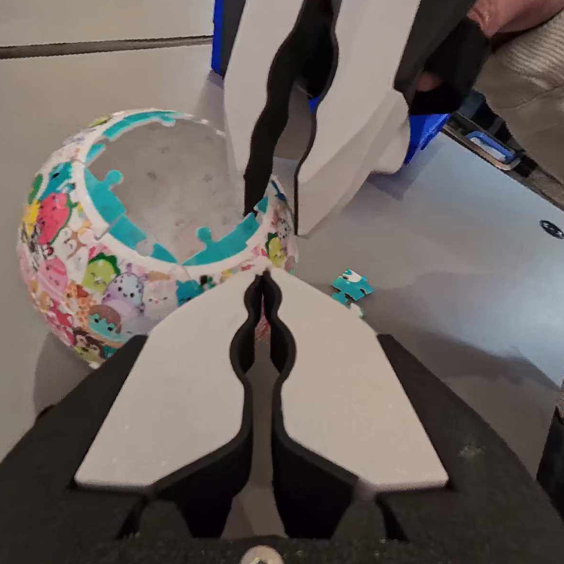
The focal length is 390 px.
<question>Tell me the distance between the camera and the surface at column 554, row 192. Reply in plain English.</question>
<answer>The depth at the surface at column 554, row 192 is 247.0cm.</answer>
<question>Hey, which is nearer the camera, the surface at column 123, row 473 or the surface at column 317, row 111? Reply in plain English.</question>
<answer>Of the surface at column 123, row 473 and the surface at column 317, row 111, the lower depth value goes to the surface at column 123, row 473.</answer>
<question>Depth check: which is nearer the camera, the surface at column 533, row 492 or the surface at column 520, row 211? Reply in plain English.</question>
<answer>In the depth comparison of the surface at column 533, row 492 and the surface at column 520, row 211, the closer one is the surface at column 533, row 492.</answer>
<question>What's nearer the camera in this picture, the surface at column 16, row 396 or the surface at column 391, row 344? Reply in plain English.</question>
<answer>Of the surface at column 16, row 396 and the surface at column 391, row 344, the shallower in depth is the surface at column 391, row 344.</answer>
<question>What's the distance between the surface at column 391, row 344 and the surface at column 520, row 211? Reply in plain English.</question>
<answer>The distance of the surface at column 391, row 344 from the surface at column 520, row 211 is about 52.8cm.</answer>
